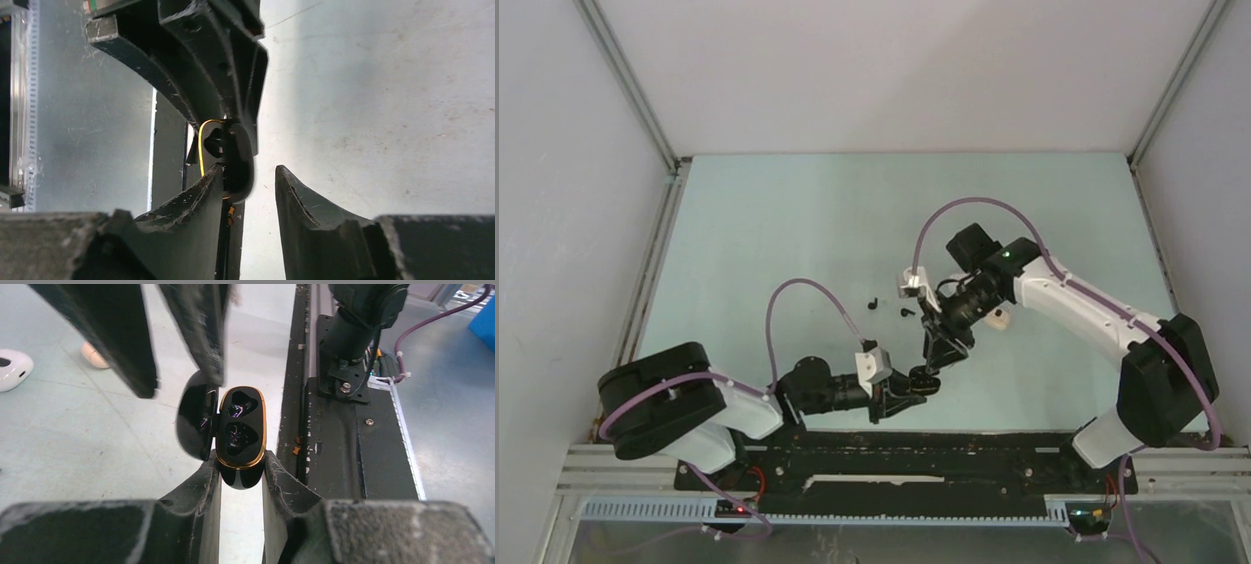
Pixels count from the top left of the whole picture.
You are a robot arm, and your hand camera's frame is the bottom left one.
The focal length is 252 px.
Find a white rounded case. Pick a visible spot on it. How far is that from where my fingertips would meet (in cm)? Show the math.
Where the fingertips would meet: pixel (245, 454), depth ≈ 14.9 cm
White rounded case: pixel (11, 368), depth ≈ 25.7 cm
Forward = object depth - fingertip depth = 25.7 - 14.9 = 10.8 cm
Right of the fingertips ≈ -24.3 cm
Down from the fingertips ≈ -7.5 cm
Total distance = sqrt(forward^2 + right^2 + down^2) = sqrt(10.8^2 + (-24.3)^2 + (-7.5)^2) = 27.6 cm
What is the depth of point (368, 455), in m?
0.281
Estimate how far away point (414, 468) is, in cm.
28.1
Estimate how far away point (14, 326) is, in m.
0.324
